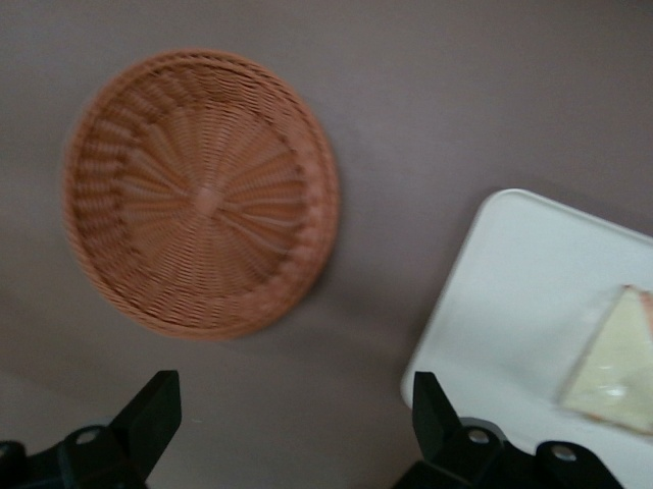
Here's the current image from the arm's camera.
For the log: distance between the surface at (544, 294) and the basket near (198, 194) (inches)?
approx. 15.3 inches
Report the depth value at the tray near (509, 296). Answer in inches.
approx. 16.4 inches
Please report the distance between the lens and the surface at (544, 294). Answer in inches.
approx. 16.3 inches
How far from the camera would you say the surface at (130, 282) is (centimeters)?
approx. 43.8 centimeters
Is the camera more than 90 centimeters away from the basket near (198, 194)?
no
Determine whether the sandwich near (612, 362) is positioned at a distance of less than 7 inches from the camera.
no
